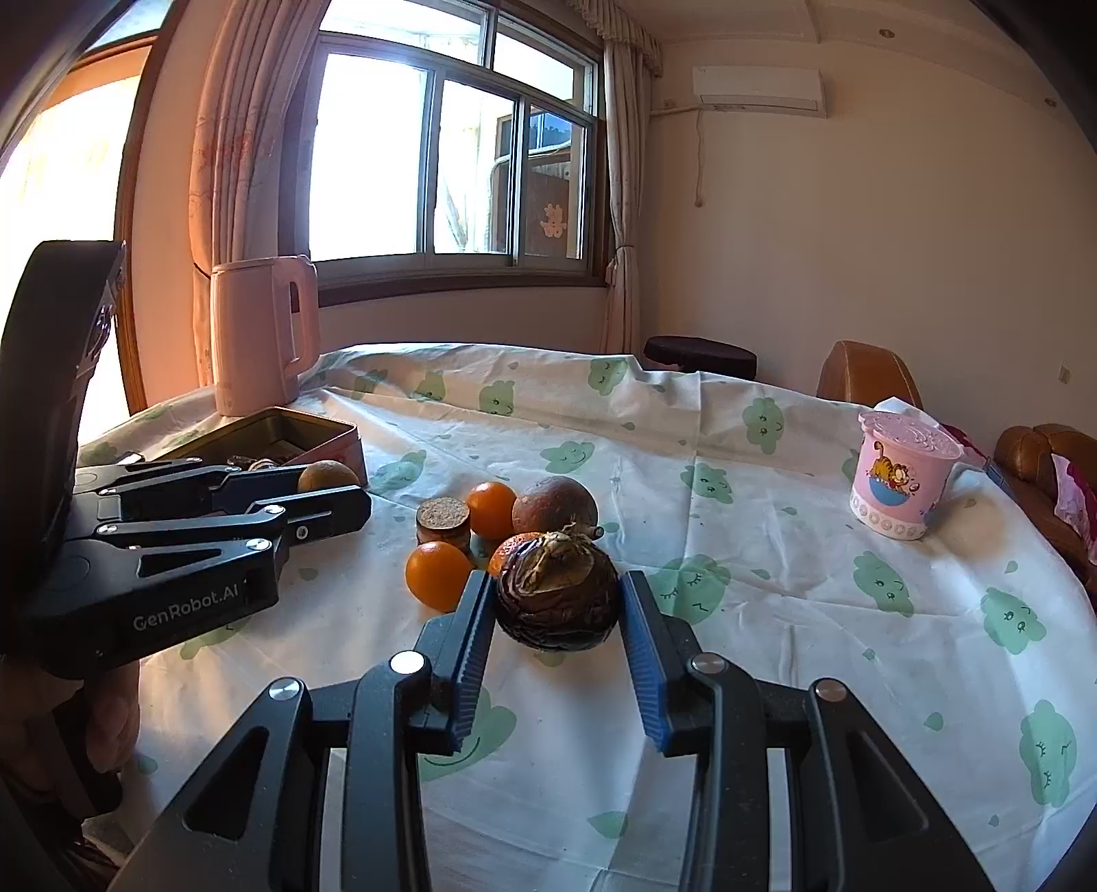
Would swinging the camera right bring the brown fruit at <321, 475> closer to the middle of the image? no
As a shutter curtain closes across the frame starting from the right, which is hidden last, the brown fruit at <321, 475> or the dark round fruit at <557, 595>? the brown fruit
